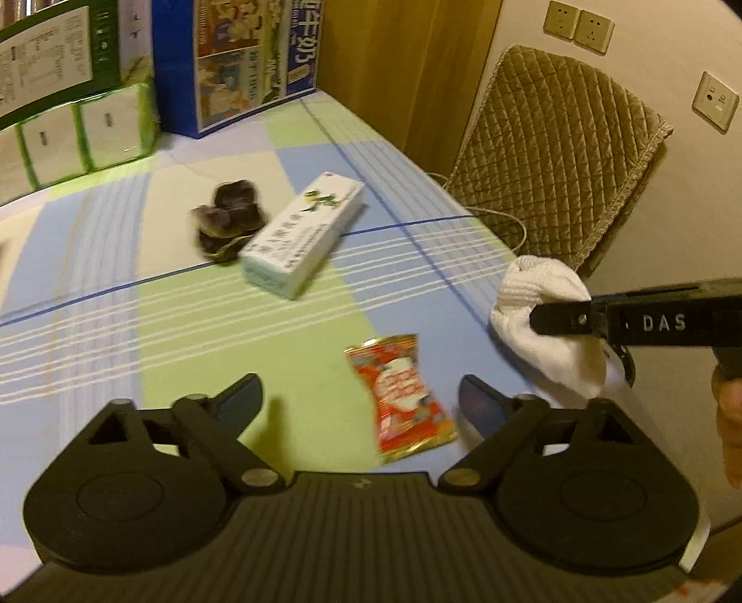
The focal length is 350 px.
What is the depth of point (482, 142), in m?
0.74
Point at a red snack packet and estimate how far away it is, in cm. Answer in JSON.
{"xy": [404, 399], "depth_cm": 17.9}
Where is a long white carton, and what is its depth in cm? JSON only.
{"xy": [304, 234], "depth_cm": 23.4}
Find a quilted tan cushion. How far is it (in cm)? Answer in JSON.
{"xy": [557, 153], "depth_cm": 58.4}
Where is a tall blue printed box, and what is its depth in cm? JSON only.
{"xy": [241, 60], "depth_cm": 36.4}
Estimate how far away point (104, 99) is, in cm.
25.5
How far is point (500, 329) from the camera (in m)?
0.21
